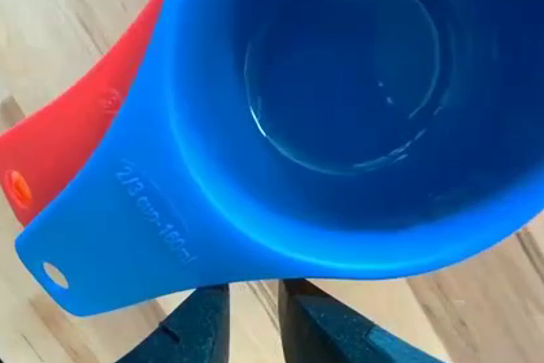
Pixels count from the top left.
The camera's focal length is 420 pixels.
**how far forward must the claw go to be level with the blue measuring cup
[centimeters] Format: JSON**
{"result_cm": 2.8}

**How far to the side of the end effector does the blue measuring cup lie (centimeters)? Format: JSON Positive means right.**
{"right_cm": 3.0}

